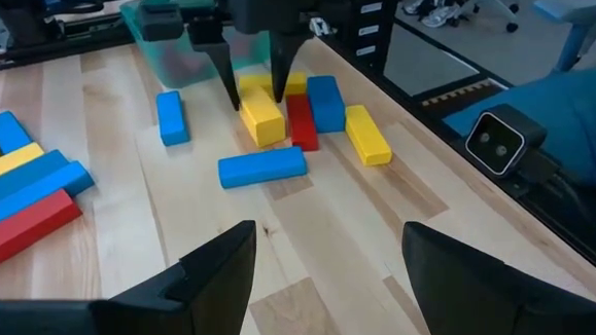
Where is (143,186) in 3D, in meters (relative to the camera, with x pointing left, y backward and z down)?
(0.136, -0.294, 0.017)

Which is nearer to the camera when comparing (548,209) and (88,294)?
(88,294)

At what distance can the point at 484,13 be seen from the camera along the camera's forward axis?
2475 millimetres

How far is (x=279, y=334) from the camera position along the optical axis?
0.674 feet

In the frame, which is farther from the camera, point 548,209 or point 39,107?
point 39,107

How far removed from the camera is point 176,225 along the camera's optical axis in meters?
0.27

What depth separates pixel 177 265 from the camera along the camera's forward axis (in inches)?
2.80

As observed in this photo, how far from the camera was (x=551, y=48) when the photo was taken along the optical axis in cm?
209.7

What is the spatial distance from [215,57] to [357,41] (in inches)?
17.00

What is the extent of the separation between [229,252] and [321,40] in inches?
18.04

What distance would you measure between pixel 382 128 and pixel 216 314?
0.30m

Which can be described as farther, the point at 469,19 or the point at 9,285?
the point at 469,19

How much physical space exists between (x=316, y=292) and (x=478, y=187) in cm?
17.0

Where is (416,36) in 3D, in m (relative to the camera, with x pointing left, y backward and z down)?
(-0.795, -2.247, -0.881)

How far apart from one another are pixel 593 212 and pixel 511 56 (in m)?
2.22

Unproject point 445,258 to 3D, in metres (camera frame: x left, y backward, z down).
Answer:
(-0.035, -0.079, 0.022)

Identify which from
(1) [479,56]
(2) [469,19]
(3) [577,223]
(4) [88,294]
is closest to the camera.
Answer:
(4) [88,294]

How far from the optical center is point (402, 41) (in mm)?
2192

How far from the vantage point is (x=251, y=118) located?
12.50 inches

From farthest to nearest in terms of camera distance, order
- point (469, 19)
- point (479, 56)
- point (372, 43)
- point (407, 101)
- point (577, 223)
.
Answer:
1. point (469, 19)
2. point (479, 56)
3. point (372, 43)
4. point (407, 101)
5. point (577, 223)

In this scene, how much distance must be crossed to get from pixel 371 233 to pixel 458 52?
7.190 feet

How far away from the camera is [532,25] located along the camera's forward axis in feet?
7.67

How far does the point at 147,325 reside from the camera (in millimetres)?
43
